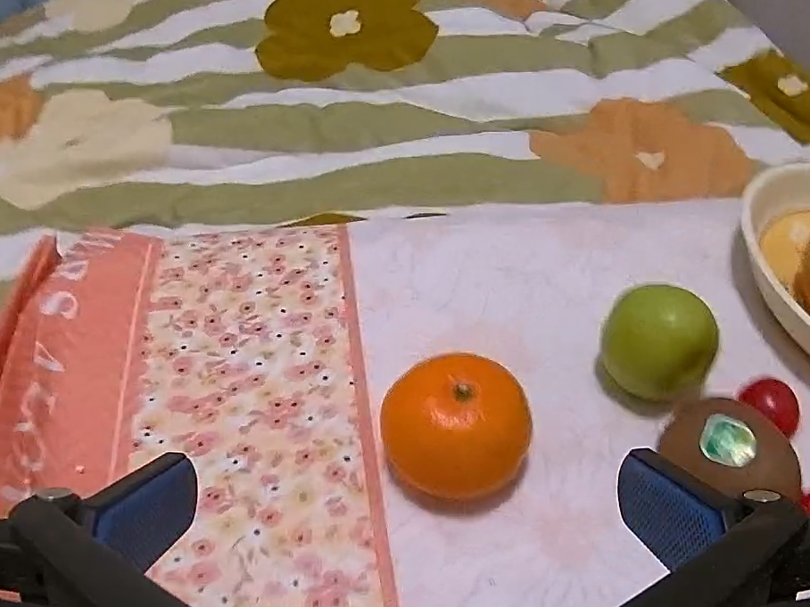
Check whether the orange @ (454, 422) measures more than 90 mm from side to side. Yes or no?
no
Quick check: how far is the white bowl @ (776, 192) from the green fruit @ (663, 333)? (Unit: millimeters)
188 mm or so.
So how far away from us is the orange @ (454, 422) in this picture? (Unit: millimeters)
Roughly 240 mm.
i need the depth for the green fruit @ (663, 333)
(Unit: millimeters)
266 mm, roughly.
